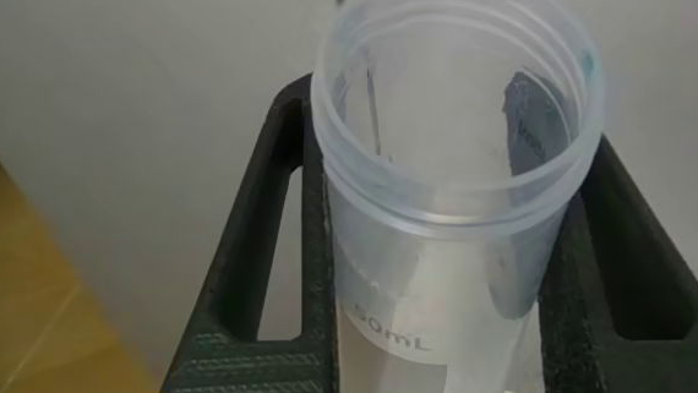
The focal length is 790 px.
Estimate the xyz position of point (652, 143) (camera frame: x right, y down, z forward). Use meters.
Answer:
(0.140, -0.025, 0.361)

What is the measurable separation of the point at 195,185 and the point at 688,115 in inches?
15.52

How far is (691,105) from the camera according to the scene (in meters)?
0.334

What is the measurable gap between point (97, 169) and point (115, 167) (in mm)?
32

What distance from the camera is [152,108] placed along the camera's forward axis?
55.4 cm

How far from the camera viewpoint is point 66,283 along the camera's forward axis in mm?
1409

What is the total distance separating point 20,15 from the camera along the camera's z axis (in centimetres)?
53.6

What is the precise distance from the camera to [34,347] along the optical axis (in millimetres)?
1341

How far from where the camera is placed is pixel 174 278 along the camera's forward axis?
0.811 m

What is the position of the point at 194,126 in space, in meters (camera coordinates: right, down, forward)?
(-0.107, -0.049, 0.549)

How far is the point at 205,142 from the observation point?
56.1 centimetres

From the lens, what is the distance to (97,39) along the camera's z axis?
1.687 feet

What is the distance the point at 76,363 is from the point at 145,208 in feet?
2.283
